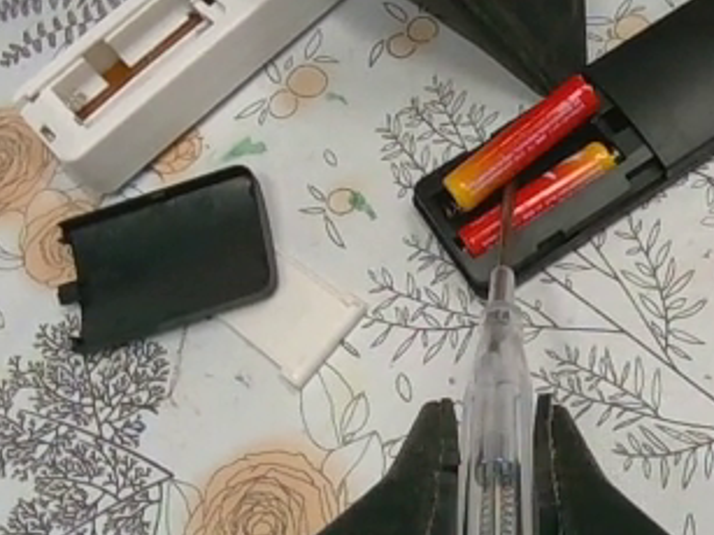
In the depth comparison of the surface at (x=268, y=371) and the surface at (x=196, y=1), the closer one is the surface at (x=268, y=371).
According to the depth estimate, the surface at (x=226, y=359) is 24.5 cm from the camera.
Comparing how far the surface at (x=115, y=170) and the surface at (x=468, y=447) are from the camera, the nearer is the surface at (x=468, y=447).
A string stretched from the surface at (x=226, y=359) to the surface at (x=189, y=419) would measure 1.8 cm.
